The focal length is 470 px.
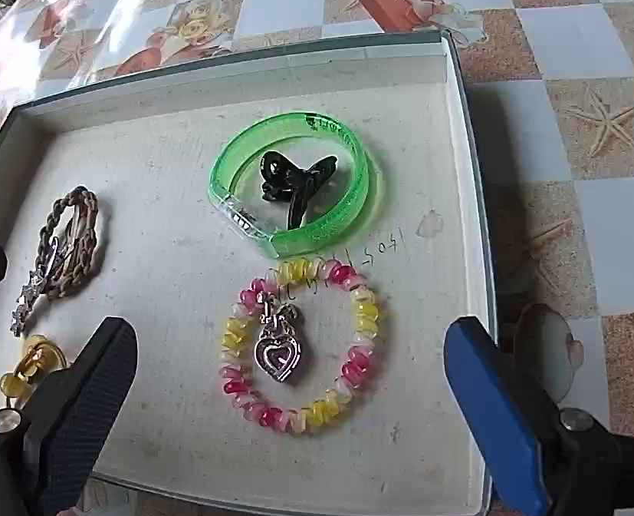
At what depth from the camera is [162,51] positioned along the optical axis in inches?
12.10

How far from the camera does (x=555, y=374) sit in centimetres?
16.5

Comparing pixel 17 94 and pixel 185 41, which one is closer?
pixel 185 41

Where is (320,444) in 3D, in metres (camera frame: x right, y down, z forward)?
(0.002, 0.072, 0.172)

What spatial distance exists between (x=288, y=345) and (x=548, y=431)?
0.122 metres

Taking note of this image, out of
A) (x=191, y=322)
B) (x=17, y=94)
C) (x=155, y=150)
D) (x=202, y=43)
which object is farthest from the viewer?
(x=17, y=94)

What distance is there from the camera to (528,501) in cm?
7.0

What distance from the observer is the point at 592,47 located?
0.223m

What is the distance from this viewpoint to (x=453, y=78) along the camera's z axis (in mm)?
204

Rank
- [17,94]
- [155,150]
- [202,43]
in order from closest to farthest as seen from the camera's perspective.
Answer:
[155,150] < [202,43] < [17,94]

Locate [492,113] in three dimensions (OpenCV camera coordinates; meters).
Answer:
(0.091, -0.072, 0.222)

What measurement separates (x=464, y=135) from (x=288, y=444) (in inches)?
5.66

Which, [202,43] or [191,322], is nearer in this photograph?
[191,322]

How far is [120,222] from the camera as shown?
0.788 feet

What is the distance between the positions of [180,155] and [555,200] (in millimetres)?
197

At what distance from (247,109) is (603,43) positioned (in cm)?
22.0

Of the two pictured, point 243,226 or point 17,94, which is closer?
point 243,226

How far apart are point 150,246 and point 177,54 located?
156 millimetres

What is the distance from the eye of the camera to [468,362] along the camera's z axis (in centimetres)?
10.6

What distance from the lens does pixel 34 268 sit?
0.238m

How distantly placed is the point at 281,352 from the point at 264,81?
14.8 cm

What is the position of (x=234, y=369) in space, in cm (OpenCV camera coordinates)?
(-3.3, 4.6, 18.5)

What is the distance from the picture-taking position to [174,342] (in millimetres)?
202
